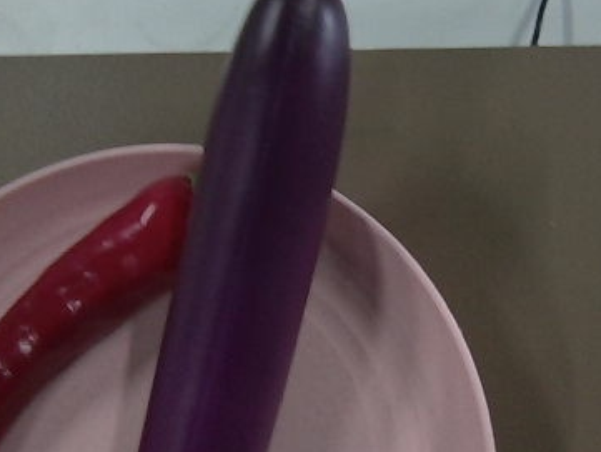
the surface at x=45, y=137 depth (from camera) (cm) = 32
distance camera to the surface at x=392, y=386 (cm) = 26
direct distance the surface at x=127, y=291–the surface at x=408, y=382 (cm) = 10
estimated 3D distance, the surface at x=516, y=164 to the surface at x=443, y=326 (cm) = 7
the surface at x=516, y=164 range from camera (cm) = 28
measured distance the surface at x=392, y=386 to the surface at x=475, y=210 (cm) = 7
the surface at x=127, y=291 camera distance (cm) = 28
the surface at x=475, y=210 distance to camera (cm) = 28
